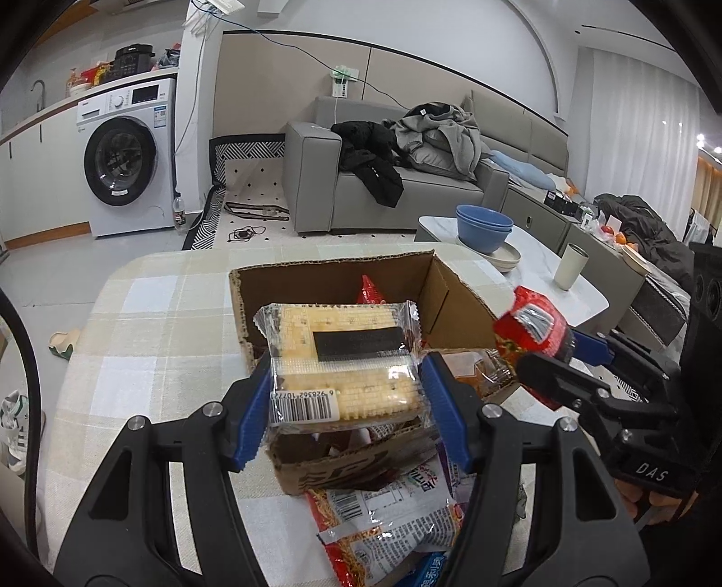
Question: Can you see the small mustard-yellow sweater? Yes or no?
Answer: No

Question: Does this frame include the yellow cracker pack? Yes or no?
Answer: Yes

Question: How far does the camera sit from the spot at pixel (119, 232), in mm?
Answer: 1565 millimetres

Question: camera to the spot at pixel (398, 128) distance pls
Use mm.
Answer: 2372 millimetres

